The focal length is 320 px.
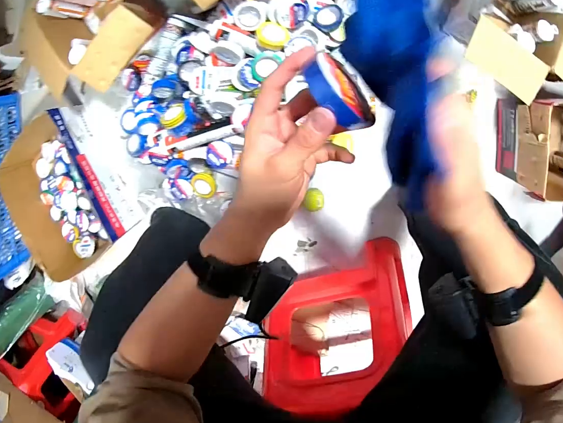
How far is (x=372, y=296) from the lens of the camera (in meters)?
0.685

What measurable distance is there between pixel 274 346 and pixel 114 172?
69.0 centimetres

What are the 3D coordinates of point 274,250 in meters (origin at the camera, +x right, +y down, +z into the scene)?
(-0.021, 0.114, 0.929)

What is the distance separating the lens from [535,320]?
7.53 inches

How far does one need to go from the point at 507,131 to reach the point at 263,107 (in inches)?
28.72

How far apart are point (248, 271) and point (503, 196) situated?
2.730 ft

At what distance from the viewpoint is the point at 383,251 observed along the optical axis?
831 mm

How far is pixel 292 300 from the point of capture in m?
0.699

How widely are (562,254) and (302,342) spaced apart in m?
0.906

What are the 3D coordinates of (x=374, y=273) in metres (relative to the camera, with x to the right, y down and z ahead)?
(0.229, 0.152, 0.740)

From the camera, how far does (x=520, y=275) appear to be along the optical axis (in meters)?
0.204

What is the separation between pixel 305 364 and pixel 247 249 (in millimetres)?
894

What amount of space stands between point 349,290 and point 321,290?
0.065 m

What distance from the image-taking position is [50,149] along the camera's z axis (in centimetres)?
85.6

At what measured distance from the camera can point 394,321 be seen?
616 millimetres

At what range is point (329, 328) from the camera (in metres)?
0.994

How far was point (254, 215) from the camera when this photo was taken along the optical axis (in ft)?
0.871

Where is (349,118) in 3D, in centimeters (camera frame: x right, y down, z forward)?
(4.8, -6.7, 21.6)
